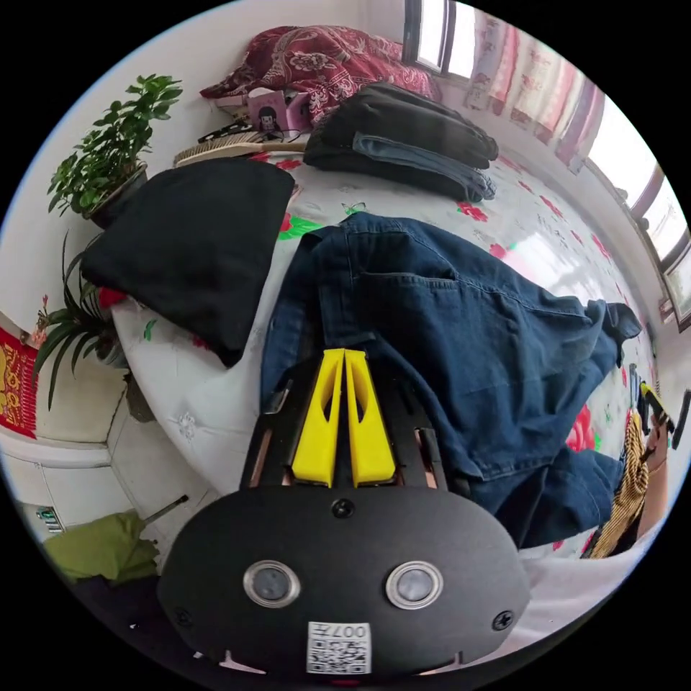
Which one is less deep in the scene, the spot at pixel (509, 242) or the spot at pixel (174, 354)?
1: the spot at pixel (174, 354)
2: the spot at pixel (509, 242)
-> 1
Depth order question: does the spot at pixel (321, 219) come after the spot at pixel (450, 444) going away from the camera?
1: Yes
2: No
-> 1
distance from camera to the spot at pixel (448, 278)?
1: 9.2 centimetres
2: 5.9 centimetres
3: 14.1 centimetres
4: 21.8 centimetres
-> 4
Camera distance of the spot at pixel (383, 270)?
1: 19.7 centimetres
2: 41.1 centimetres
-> 1
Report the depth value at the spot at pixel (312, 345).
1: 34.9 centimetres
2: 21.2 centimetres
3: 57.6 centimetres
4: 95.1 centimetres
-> 2
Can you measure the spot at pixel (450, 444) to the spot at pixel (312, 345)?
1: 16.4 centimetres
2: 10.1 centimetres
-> 1
